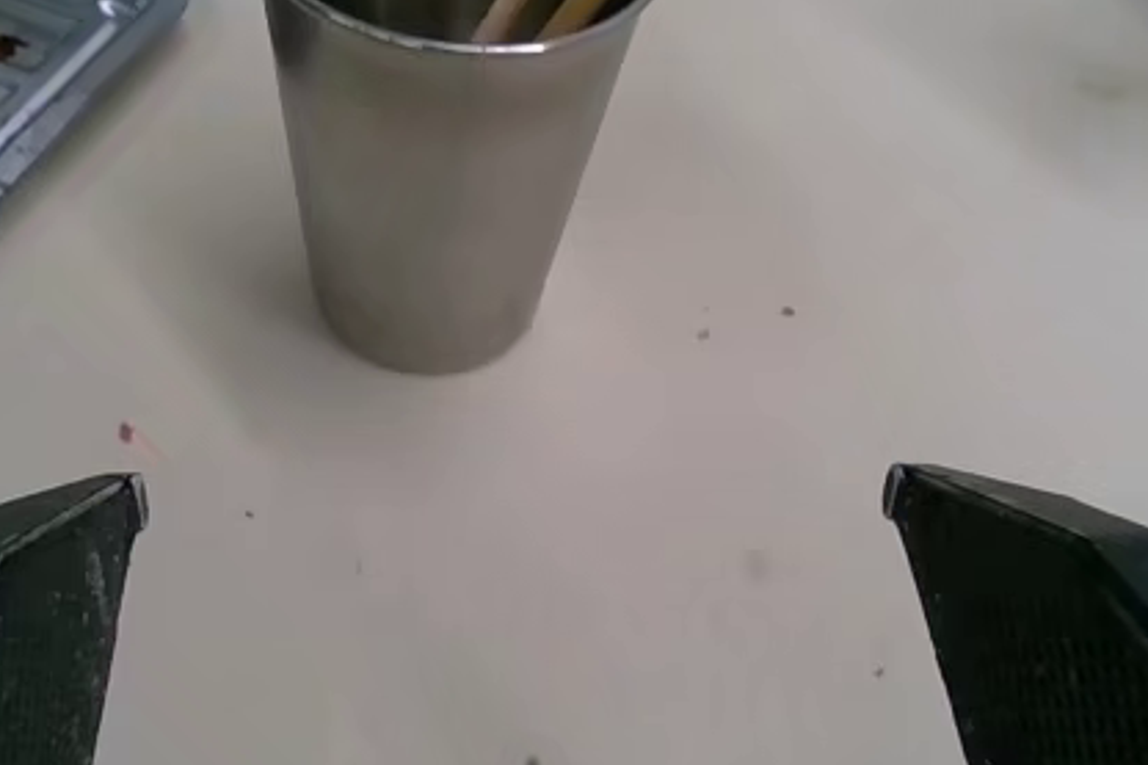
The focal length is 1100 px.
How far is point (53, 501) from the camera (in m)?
0.090
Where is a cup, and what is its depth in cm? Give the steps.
Pixel: (442, 147)
Endpoints: (284, 113), (628, 45)
Size in pixels = sqrt((628 - 284)^2 + (113 - 45)^2) = 351 px
Real size: about 5.7 cm
Depth = focal length * real size / size in pixels = 1100 * 5.7 / 351 = 17.9 cm
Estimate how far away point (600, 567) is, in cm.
20.4
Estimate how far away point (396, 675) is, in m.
0.189
